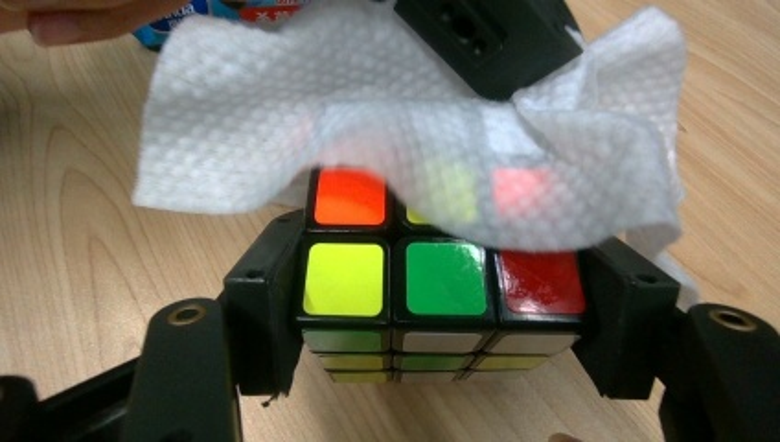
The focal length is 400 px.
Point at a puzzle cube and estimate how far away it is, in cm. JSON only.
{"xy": [442, 280], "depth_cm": 6.8}
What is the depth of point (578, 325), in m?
0.07
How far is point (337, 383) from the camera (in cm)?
14.3
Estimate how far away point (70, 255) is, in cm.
15.9
